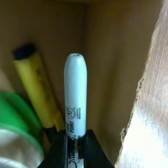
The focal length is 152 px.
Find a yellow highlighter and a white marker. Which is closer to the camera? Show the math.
Yellow highlighter: pixel (37, 84), depth ≈ 13.9 cm
White marker: pixel (75, 93), depth ≈ 7.6 cm
Comparison: 7.6 < 13.9
Answer: white marker
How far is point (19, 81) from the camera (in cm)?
15.4
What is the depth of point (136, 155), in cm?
24.7
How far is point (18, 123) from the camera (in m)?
0.13
